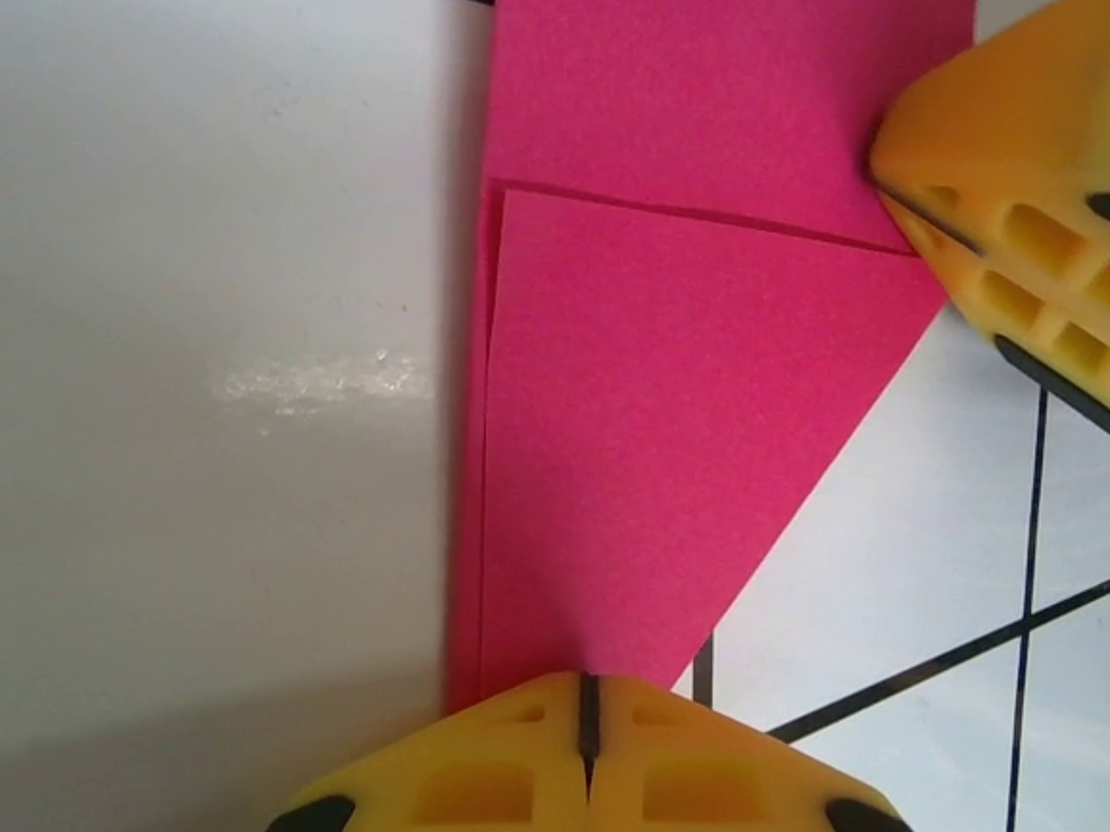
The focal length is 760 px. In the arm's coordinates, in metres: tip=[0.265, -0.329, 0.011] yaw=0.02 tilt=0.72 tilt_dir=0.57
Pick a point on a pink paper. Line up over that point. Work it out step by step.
Pink paper: at (686, 366)
Where the gripper would land: (573, 703)
Error right in the image ~ 0.017 m
Error up in the image ~ 0.043 m
Image right, in the arm's axes = (cos(yaw), sin(yaw)) = (cos(0.02), sin(0.02)) = (1.000, 0.020)
Image up, in the arm's axes = (-sin(yaw), cos(yaw)) = (-0.020, 1.000)
Move = error right * image right + error up * image up = 0.017 * (1.000, 0.020) + 0.043 * (-0.020, 1.000) = (0.016, 0.043) m
New position = tip + move = (0.265, -0.329) + (0.016, 0.043) = (0.281, -0.286) m
Distance to move = sqrt(0.016**2 + 0.043**2) = 0.046 m
Lined up already (within 0.02 m)? 0.046 >= 0.02, so no
